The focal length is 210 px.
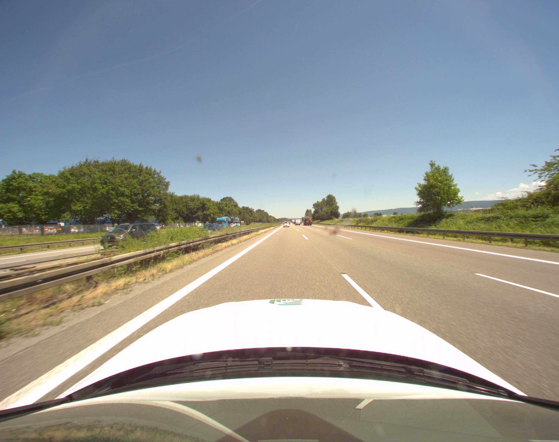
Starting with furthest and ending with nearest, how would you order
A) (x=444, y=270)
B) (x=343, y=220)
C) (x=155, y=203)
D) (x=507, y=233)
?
(x=343, y=220), (x=155, y=203), (x=507, y=233), (x=444, y=270)

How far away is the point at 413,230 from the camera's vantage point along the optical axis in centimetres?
2128

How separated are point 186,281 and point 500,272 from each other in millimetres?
8780

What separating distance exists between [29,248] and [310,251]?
29258 millimetres

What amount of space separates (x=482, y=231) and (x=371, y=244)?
733 cm

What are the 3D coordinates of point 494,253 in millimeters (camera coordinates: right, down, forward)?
(9266, 1477, 9185)

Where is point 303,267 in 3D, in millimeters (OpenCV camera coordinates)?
(689, 1566, 6980)

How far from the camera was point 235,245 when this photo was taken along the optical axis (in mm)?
14420

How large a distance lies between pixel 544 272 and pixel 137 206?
6124cm

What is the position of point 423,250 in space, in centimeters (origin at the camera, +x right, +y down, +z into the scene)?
(696, 152, 1043)

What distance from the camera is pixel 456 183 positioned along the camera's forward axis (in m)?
23.7

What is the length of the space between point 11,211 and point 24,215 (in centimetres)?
207

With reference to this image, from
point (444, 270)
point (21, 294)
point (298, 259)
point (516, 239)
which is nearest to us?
point (21, 294)

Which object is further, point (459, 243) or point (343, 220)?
point (343, 220)

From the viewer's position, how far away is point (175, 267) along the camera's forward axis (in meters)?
7.33

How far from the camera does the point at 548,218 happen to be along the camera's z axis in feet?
43.5

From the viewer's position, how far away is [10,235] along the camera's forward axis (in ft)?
93.6

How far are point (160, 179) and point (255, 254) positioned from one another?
57.9 m

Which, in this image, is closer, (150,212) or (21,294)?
(21,294)

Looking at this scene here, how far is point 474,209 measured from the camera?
20739 mm

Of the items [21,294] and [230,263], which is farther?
[230,263]

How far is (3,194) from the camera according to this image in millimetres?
48544

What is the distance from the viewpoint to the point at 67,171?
134 feet
